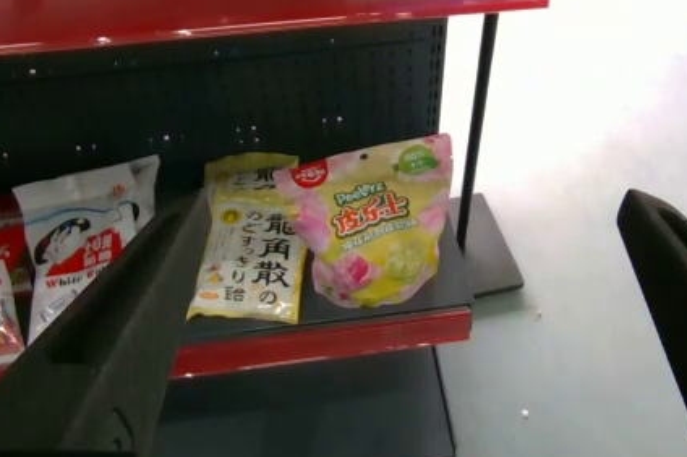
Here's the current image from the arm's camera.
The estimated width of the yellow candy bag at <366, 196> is 15cm.
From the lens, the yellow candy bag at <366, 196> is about 53cm away.
